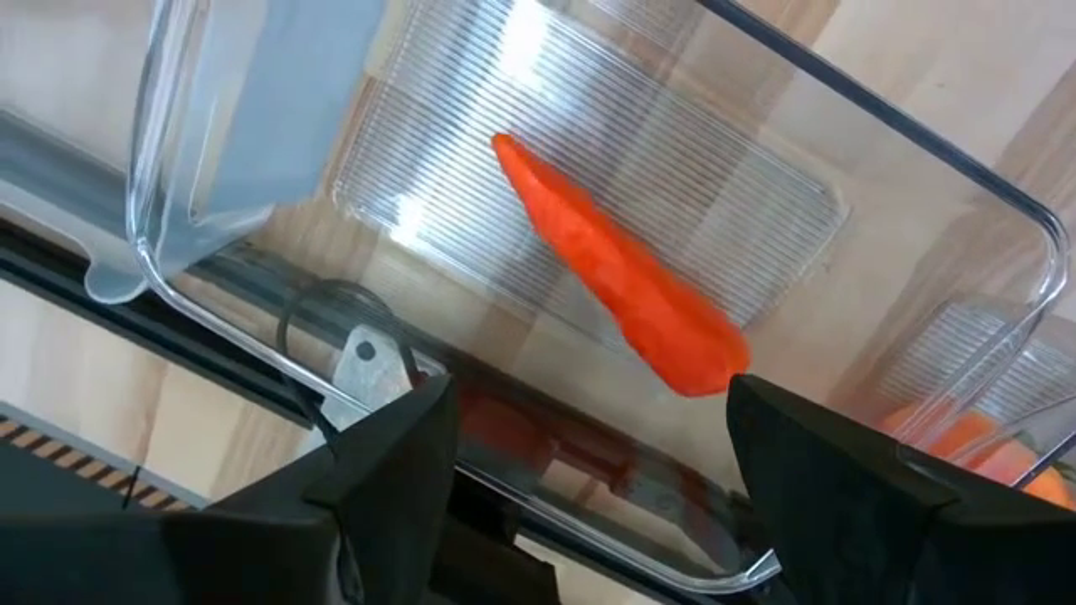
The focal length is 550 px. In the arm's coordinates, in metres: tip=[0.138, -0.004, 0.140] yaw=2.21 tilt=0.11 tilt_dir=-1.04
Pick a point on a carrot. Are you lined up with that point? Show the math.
Carrot: at (681, 335)
Where the gripper would land: (602, 249)
Offset right in the image ≈ 0.036 m
Offset up in the image ≈ -0.035 m
Image right, in the arm's axes = (cos(yaw), sin(yaw)) = (cos(2.21), sin(2.21)) = (-0.597, 0.803)
Image up, in the arm's axes = (-sin(yaw), cos(yaw)) = (-0.803, -0.597)
Move = offset right × image right + offset up × image up = 0.036 × (-0.597, 0.803) + (-0.035) × (-0.803, -0.597) = (0.007, 0.050) m
New position = tip + move = (0.138, -0.004) + (0.007, 0.050) = (0.145, 0.046) m
Length of the move = √(0.007² + 0.050²) = 0.050 m
Lined up (within 0.02 m)? 0.050 ≥ 0.02, so no
